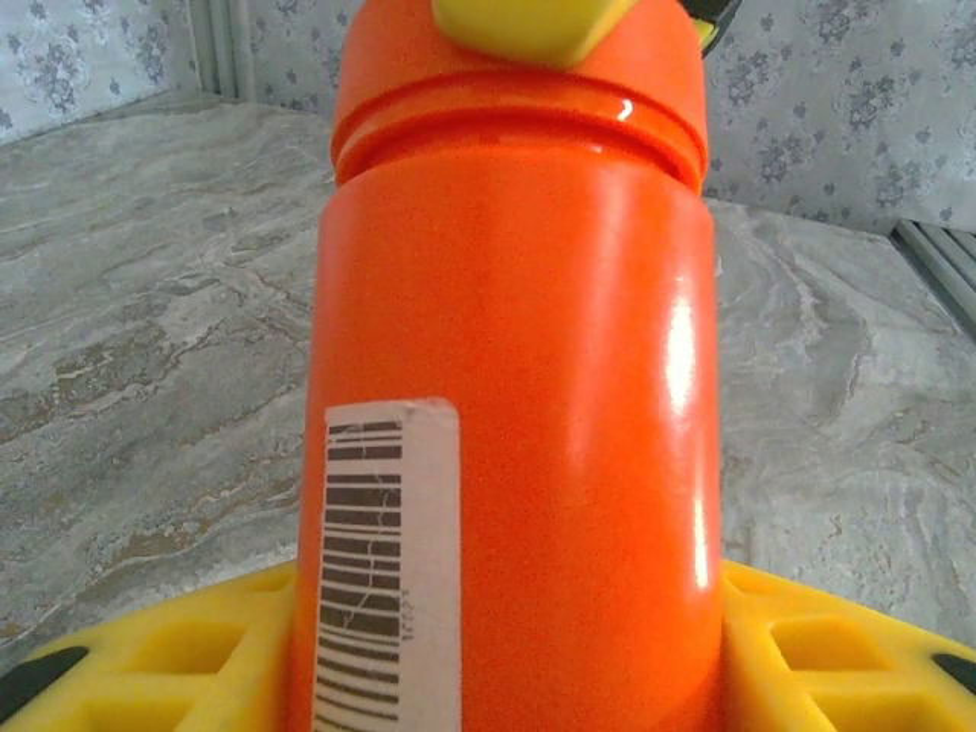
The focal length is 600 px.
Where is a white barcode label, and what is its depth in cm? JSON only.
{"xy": [388, 664], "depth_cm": 5.3}
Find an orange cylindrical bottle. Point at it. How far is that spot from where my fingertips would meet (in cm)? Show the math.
Where the fingertips would meet: at (503, 592), depth ≈ 9.3 cm
Orange cylindrical bottle: at (513, 385), depth ≈ 5.5 cm
Forward = object depth − fingertip depth = 5.5 − 9.3 = -3.8 cm
Right of the fingertips ≈ 0.0 cm
Down from the fingertips ≈ -3.3 cm
Distance = √(forward² + right² + down²) = √((-3.8)² + 0.0² + (-3.3)²) = 5.0 cm
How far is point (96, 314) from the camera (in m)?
0.30
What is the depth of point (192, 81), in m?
0.63
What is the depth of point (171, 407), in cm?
25.4
